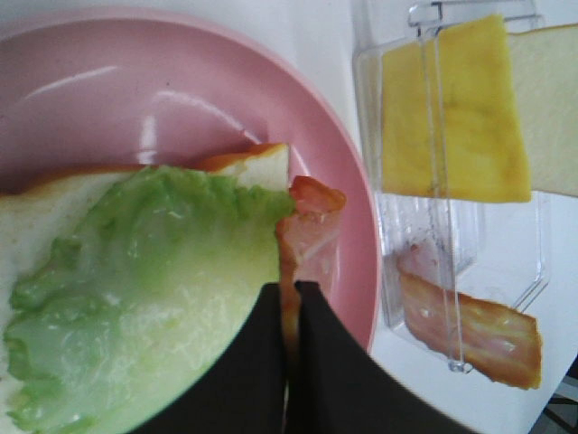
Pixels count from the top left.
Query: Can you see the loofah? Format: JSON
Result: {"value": false}
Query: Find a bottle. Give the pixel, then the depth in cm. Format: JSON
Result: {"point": null, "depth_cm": null}
